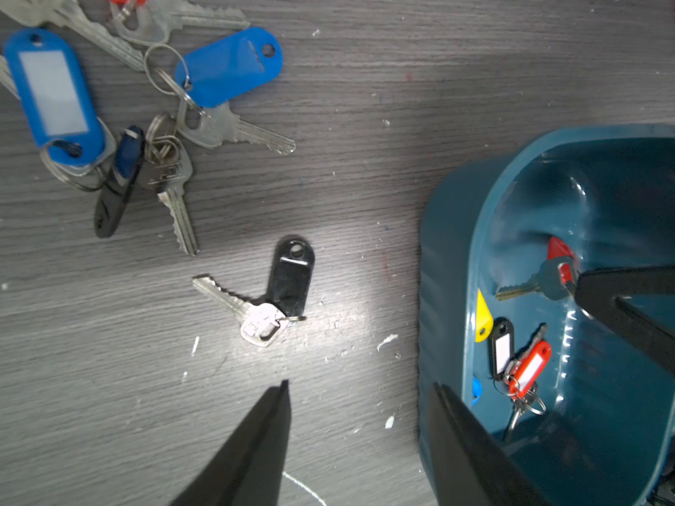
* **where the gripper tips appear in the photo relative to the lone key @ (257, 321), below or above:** Below
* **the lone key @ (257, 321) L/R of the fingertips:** Left
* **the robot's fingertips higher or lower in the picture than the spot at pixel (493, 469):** Higher
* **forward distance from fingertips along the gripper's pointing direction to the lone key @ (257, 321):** 5.9 centimetres
